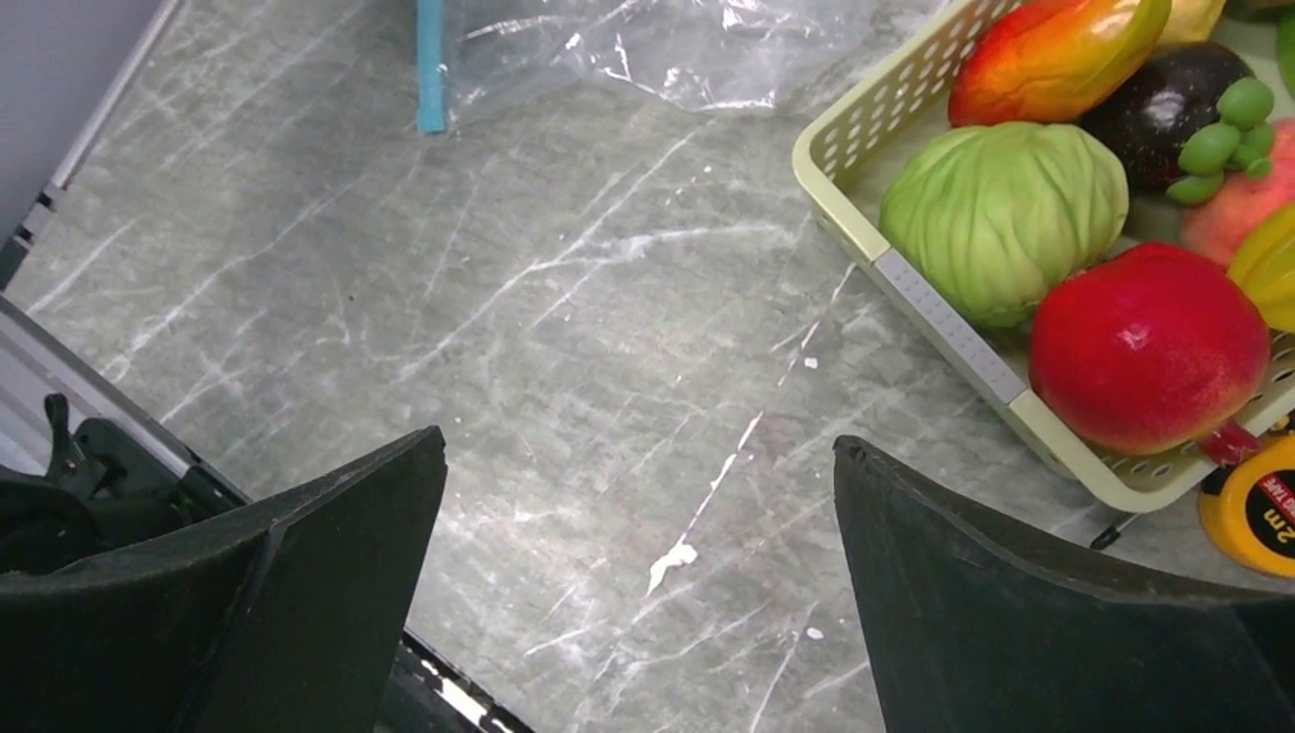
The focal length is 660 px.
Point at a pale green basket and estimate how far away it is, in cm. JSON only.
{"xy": [855, 145], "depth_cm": 33.6}
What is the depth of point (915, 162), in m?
0.30
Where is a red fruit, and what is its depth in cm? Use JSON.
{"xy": [1149, 339], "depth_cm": 22.7}
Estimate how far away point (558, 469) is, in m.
0.38
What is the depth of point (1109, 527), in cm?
32.4
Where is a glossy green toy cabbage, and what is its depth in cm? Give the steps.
Location: (1005, 202)
Edge pixels: (932, 282), (1083, 131)
Size in the image = √((1083 − 932)² + (282 − 131)²) = 214 px
True size ≈ 8.7 cm
Depth = focal length × true size ÷ size in the image = 660 × 8.7 ÷ 214 = 26.8 cm
